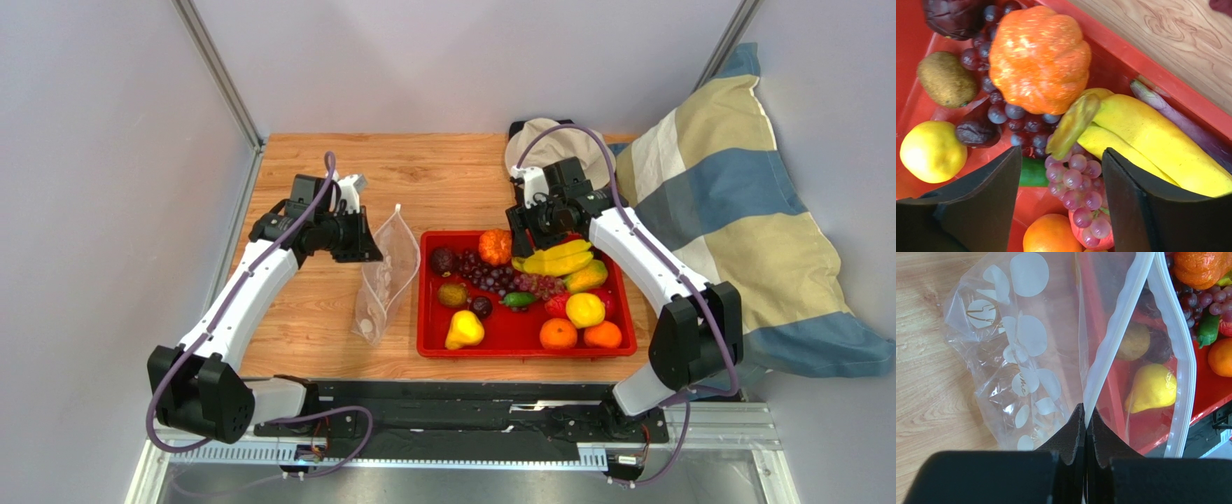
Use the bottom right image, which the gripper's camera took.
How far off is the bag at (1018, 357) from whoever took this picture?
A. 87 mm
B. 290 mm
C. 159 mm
B. 290 mm
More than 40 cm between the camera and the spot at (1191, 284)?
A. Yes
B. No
B. No
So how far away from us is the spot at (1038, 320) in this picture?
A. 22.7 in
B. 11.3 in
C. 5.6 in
B. 11.3 in
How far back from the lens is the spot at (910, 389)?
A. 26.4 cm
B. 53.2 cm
A. 26.4 cm
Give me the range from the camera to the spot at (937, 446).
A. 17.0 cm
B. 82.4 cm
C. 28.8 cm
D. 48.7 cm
C. 28.8 cm
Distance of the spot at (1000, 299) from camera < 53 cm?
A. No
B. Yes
B. Yes
